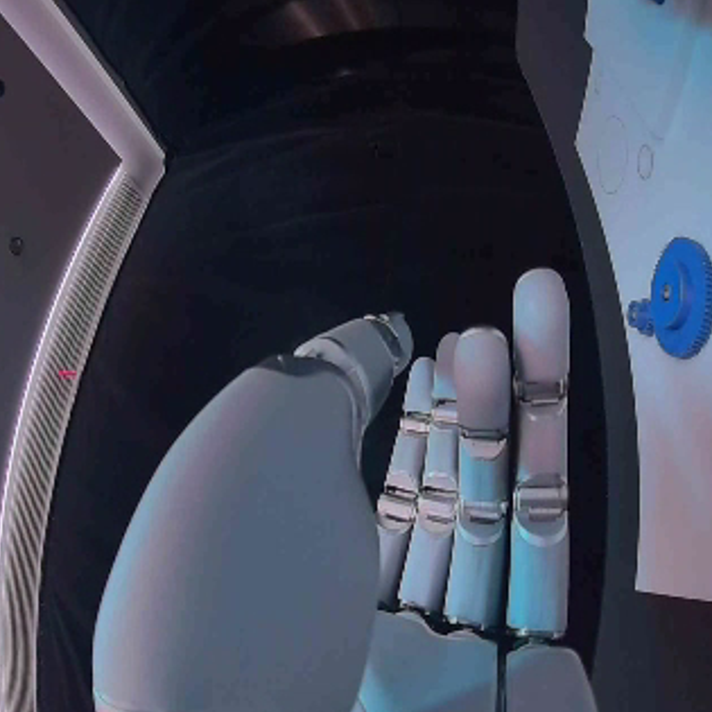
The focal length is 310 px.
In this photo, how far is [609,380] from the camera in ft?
0.80

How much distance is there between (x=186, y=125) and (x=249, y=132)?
0.48 metres

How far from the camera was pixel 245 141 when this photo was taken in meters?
1.40

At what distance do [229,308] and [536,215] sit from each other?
1.04m

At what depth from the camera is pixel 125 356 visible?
1053 millimetres

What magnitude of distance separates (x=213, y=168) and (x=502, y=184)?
1292mm

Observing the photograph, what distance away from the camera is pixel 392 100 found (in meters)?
1.23

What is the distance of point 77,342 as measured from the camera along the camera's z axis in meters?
1.10

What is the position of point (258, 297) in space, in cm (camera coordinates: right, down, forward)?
(-31.6, -16.2, 98.2)

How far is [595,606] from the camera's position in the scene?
0.39 meters

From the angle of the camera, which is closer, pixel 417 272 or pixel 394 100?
pixel 417 272

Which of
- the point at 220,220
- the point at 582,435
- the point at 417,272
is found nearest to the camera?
the point at 582,435

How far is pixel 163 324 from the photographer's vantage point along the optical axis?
1054mm

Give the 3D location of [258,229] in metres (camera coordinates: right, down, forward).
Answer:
(-0.356, -0.392, 1.105)

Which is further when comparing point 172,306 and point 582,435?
point 172,306

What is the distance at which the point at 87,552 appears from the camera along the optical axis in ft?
2.52

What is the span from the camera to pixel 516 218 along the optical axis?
890 mm

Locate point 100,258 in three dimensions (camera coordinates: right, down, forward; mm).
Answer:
(-1278, -466, 1228)

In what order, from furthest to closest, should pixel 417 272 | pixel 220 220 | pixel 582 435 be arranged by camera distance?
pixel 220 220 > pixel 417 272 > pixel 582 435

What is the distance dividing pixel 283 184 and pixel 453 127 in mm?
690

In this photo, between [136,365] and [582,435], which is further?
[136,365]

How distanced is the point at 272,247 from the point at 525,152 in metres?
0.96

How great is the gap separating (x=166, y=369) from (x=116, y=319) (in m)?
0.50
